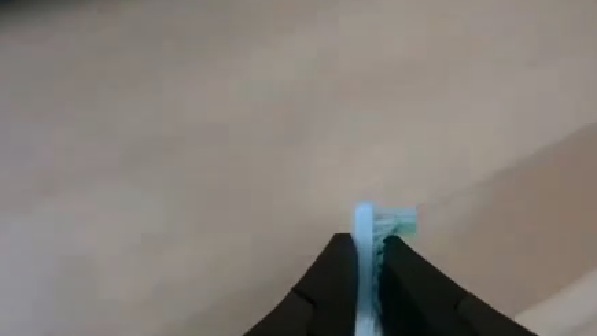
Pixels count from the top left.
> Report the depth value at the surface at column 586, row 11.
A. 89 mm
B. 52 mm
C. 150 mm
C
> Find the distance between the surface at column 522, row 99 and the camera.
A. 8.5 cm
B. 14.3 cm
B
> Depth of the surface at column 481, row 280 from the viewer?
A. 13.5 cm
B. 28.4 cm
A
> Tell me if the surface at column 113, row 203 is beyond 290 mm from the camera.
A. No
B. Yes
A
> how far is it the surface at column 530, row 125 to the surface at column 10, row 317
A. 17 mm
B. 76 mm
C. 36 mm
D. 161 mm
D
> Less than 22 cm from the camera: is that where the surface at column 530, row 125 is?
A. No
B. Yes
B
